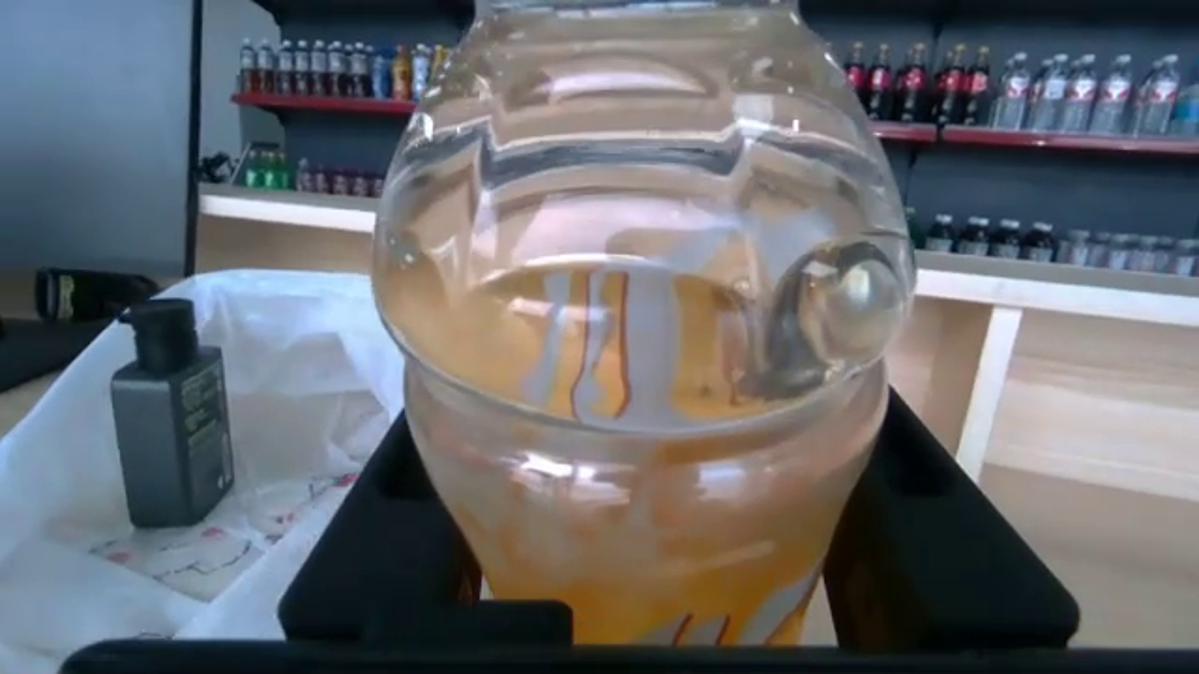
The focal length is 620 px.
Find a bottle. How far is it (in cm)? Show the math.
Location: (169, 390)
Edge pixels: (158, 300), (183, 525)
Size in pixels = sqrt((183 - 158)^2 + (525 - 300)^2) = 226 px
Actual size ≈ 14.0 cm
Depth = focal length * actual size / size in pixels = 620 * 14.0 / 226 = 38.4 cm
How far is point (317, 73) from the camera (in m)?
1.875
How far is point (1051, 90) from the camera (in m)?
1.420
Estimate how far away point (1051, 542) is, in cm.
40.3
